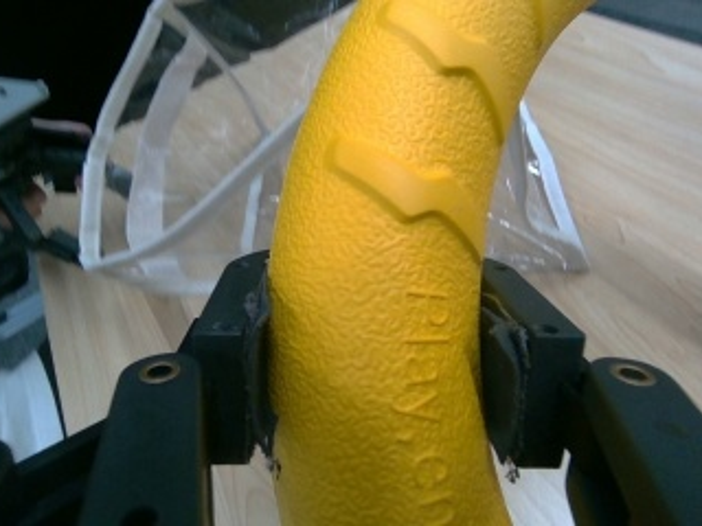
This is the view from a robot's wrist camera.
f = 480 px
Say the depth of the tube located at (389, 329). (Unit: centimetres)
7.3cm.
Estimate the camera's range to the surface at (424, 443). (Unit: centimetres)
7.3cm.
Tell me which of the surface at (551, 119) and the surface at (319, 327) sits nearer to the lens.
The surface at (319, 327).
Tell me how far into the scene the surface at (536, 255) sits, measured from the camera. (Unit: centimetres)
32.8cm.
